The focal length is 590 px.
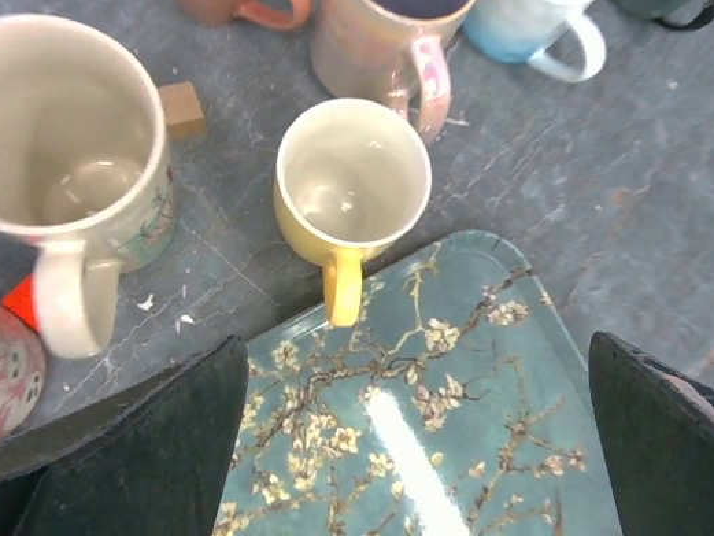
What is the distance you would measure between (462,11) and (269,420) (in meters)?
0.264

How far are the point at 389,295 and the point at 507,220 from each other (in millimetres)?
109

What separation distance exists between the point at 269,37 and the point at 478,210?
192 mm

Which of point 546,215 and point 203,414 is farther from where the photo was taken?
point 546,215

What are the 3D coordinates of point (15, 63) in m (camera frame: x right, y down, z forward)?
(-0.146, -0.088, 0.271)

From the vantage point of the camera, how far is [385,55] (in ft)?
1.136

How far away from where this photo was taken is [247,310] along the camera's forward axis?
386mm

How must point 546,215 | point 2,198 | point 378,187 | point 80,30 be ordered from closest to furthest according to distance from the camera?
point 80,30, point 2,198, point 378,187, point 546,215

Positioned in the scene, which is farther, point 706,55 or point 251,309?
point 706,55

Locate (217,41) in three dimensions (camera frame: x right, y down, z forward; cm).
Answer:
(-9.4, -15.5, 41.8)

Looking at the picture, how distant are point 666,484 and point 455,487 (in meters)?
0.305

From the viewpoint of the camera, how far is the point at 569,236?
0.438m

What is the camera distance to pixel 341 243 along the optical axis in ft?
0.981

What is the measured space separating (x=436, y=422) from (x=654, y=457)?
29.4 centimetres

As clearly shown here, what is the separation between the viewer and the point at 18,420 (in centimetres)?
33.7

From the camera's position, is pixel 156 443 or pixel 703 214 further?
pixel 703 214

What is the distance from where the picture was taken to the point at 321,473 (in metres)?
0.368

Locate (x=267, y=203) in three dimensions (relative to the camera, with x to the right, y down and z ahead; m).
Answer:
(-0.058, -0.043, 0.402)

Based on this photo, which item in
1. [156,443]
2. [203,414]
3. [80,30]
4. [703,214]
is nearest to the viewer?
[156,443]

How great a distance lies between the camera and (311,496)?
0.365 m

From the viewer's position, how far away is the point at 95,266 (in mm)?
325

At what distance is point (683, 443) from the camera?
8.9 cm

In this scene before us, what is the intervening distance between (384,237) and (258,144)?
12.7cm
